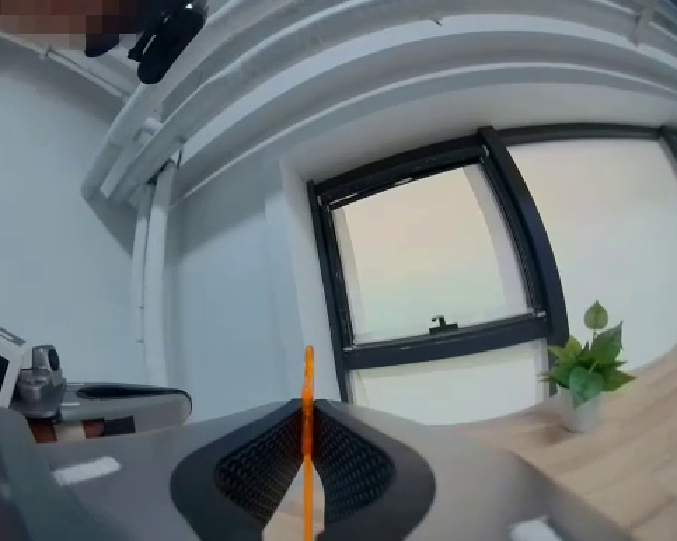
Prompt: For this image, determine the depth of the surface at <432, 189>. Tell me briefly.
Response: The surface at <432, 189> sits 92.5 centimeters from the camera.

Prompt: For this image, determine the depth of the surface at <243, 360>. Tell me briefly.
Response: The surface at <243, 360> sits 70.4 centimeters from the camera.

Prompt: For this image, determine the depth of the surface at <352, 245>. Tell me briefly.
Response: The surface at <352, 245> sits 99.4 centimeters from the camera.

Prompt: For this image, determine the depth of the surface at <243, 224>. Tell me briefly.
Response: The surface at <243, 224> sits 84.3 centimeters from the camera.

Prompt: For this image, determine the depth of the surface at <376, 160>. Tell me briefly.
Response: The surface at <376, 160> sits 100.0 centimeters from the camera.

